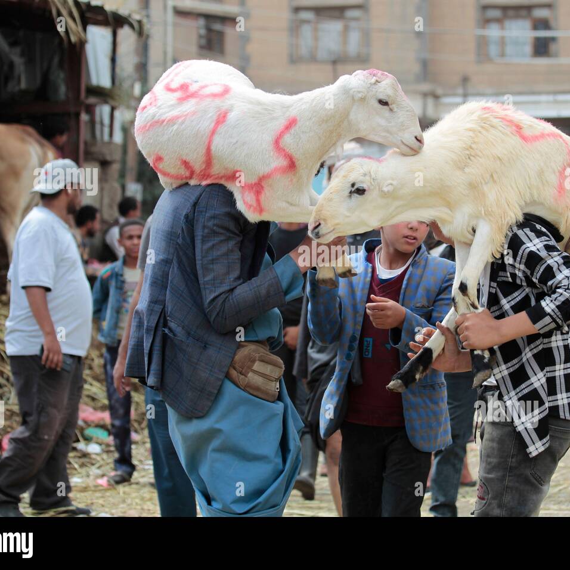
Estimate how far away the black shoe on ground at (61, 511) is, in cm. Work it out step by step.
Endpoints: (32, 510), (91, 510)
True size ≈ 35.1 cm
Size in pixels = 91 − 32 = 59 px
Focal length ≈ 890 px
Distance = focal length × true size ÷ size in pixels = 890 × 35.1 ÷ 59 = 529.5 cm
